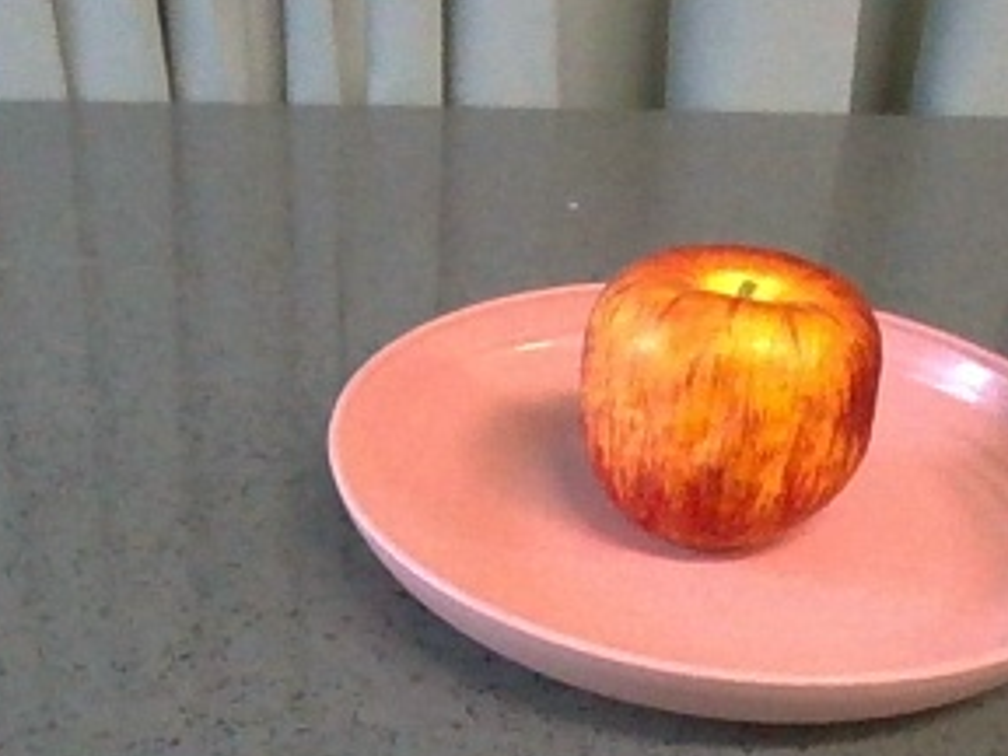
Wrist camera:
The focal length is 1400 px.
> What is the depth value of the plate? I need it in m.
0.343
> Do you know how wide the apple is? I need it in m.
0.066
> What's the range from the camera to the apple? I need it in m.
0.300
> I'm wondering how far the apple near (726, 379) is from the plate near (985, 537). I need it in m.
0.091
